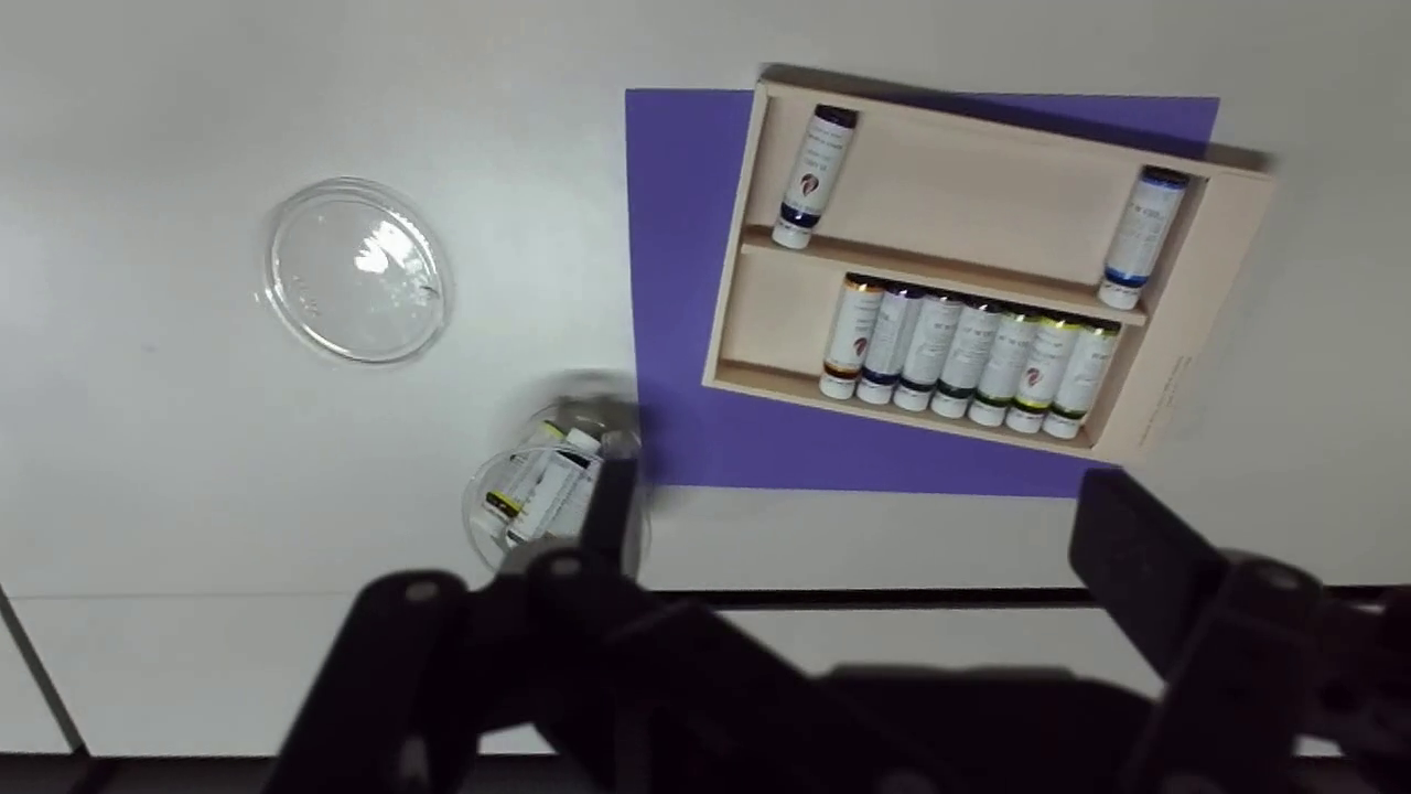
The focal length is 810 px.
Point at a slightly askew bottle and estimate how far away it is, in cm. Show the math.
Position in the image: (835, 122)
Endpoints: (787, 247), (838, 108)
Size in the image = sqrt((838 - 787)**2 + (247 - 108)**2) = 148 px
True size ~ 7.9 cm
Distance = focal length * true size / size in the image = 810 * 7.9 / 148 = 43.2 cm
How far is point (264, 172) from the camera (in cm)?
48.4
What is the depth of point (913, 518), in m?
0.57
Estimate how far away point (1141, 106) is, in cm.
44.7
